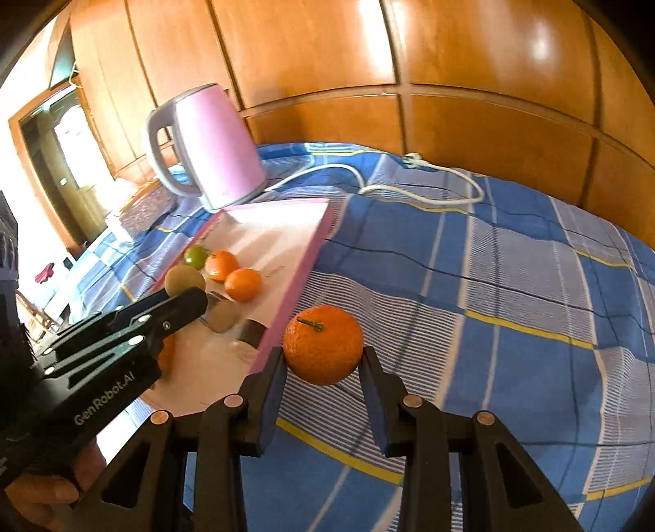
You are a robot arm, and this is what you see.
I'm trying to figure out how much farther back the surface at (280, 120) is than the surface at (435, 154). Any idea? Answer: 85 mm farther.
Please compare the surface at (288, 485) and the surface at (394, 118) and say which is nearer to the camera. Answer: The closer one is the surface at (288, 485).
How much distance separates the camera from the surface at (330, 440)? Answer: The surface at (330, 440) sits about 152 mm away.
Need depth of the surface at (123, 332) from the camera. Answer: 92 mm from the camera.
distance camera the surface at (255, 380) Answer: The camera is 90 mm from the surface at (255, 380).
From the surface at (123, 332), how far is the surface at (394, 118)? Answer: Approximately 494 mm.
